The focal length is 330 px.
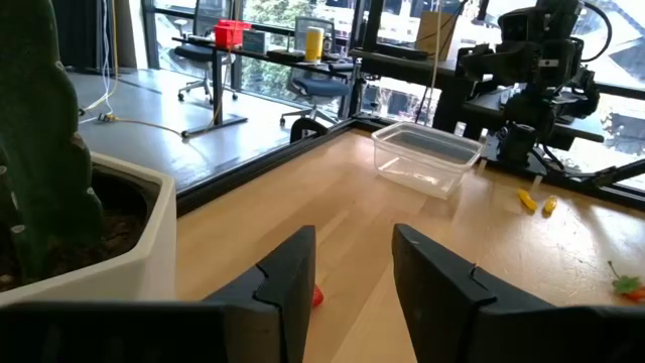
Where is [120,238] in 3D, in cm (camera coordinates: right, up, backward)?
(-10.2, -2.7, -16.1)

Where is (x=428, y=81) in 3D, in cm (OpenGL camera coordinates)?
(32.7, 32.6, -102.8)

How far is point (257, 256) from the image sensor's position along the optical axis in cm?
35.6

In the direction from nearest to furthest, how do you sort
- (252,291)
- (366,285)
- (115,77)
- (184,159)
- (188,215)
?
(252,291), (366,285), (188,215), (184,159), (115,77)

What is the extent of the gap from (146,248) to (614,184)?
823 mm

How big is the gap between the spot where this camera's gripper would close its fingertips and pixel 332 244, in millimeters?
288

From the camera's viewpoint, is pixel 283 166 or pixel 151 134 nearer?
pixel 283 166

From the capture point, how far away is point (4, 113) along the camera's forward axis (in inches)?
4.56

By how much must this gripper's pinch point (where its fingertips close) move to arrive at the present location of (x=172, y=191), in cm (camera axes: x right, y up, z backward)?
(-9.5, 1.5, -7.1)

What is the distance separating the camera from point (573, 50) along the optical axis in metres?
0.477

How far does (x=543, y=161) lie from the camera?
2.235ft

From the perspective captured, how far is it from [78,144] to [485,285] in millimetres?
155

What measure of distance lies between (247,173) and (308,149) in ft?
0.584

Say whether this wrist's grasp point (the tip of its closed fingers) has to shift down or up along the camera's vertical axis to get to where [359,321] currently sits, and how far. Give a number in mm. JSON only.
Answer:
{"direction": "down", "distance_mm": 105}

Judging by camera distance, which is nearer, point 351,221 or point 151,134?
point 351,221

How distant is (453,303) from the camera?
0.215 ft

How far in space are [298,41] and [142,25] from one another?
9.937 feet

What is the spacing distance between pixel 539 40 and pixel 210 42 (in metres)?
2.451

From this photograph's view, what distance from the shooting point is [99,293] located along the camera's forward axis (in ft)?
0.413

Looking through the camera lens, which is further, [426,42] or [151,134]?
[151,134]

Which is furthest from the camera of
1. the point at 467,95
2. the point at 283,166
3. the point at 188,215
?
the point at 467,95

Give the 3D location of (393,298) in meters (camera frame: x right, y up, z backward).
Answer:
(0.068, -0.115, -0.326)

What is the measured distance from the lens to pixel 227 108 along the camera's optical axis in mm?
3595

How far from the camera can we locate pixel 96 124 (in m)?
2.911

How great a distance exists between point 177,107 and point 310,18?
1871 mm

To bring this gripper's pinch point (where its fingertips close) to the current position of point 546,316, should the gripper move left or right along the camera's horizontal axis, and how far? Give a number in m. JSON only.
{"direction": "right", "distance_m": 0.019}

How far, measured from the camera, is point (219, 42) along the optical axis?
2427 mm
